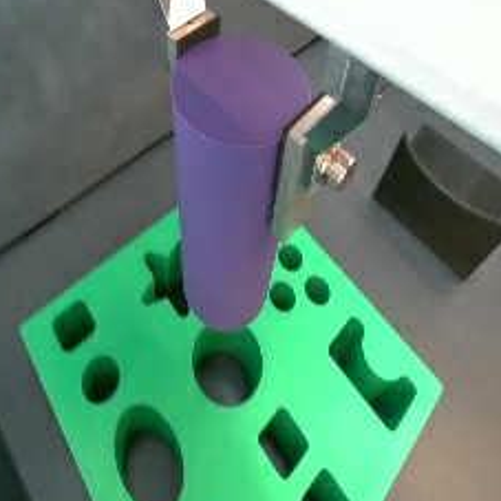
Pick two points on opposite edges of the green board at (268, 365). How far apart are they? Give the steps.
Physical span ~ 29.2 cm
Edges: (34, 365), (422, 365)
Span in the image = 422 - 34 = 388 px
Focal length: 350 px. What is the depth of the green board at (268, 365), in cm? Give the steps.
Distance from the camera = focal length * physical span / span in the image = 350 * 29.2 / 388 = 26.3 cm
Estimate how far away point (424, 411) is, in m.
0.252
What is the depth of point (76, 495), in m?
0.252
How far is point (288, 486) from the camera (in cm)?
22.2
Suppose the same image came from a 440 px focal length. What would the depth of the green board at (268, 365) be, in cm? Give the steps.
Distance from the camera = focal length * physical span / span in the image = 440 * 29.2 / 388 = 33.1 cm
